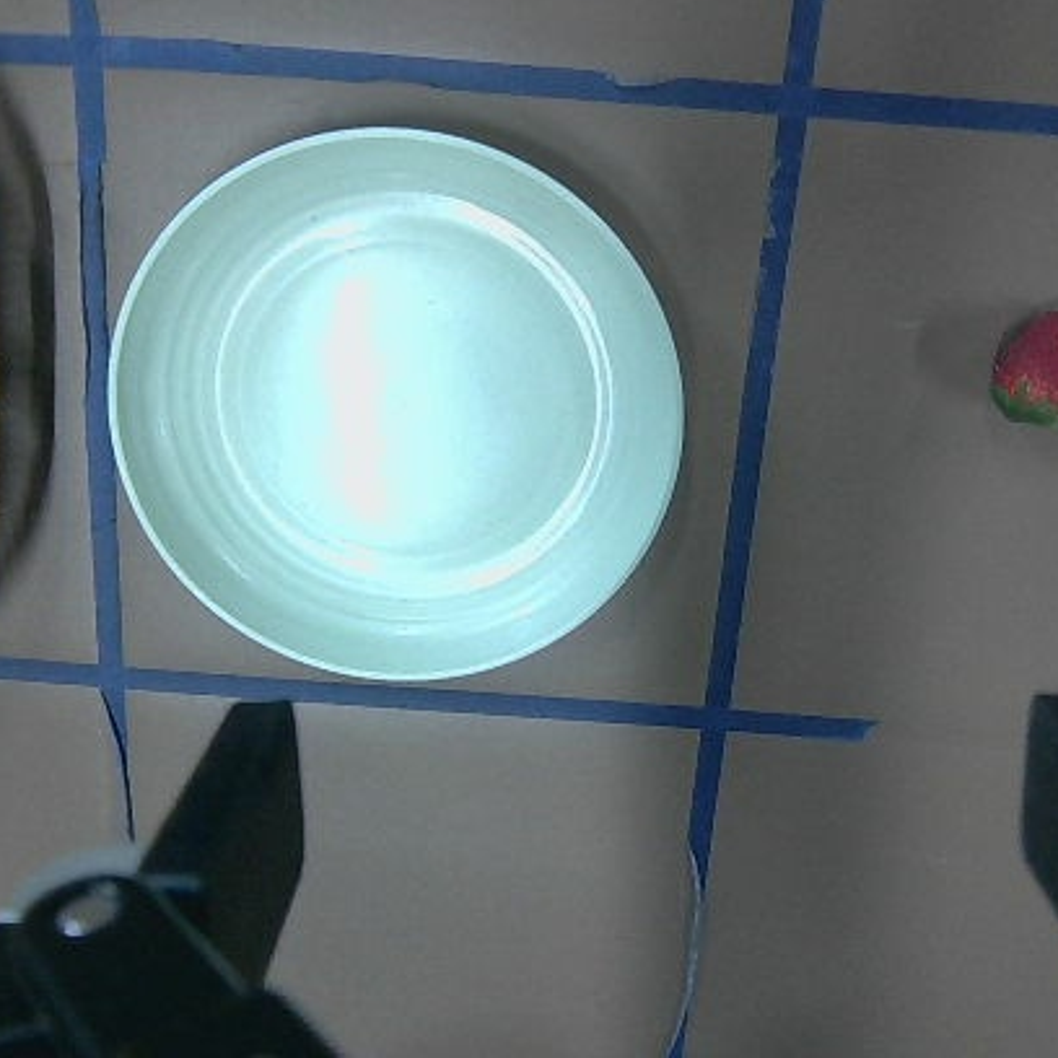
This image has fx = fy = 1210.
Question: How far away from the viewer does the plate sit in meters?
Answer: 0.432

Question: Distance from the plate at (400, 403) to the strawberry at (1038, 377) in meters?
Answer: 0.219

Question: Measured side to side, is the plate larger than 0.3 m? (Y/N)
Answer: N

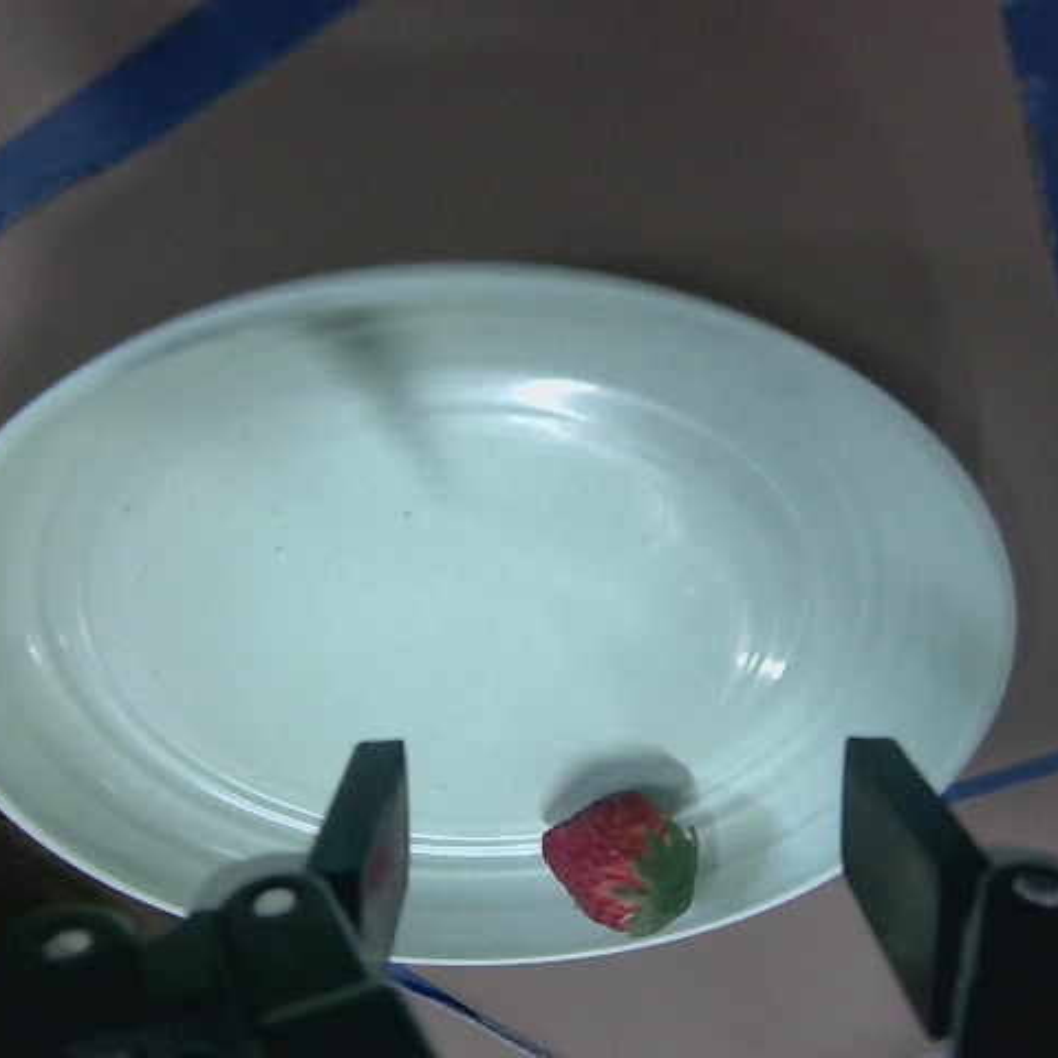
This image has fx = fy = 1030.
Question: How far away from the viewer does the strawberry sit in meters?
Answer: 0.231

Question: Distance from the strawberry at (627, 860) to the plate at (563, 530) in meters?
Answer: 0.088

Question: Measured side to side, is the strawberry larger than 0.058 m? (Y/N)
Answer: N

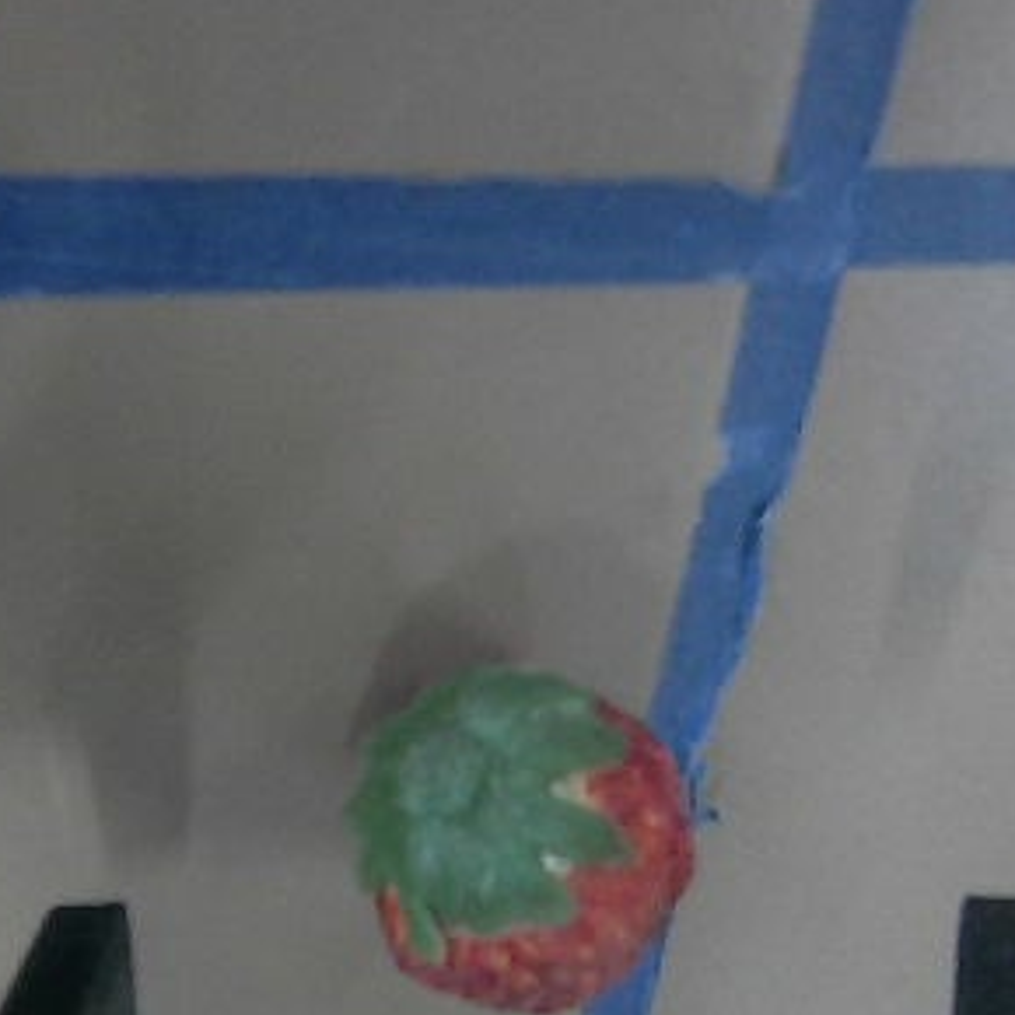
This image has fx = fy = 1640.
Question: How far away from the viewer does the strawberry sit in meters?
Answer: 0.141

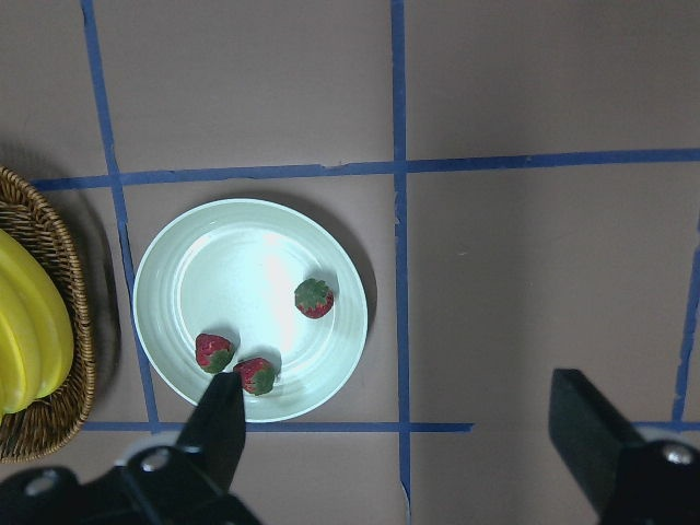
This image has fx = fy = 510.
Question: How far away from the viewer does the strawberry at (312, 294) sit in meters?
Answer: 0.406

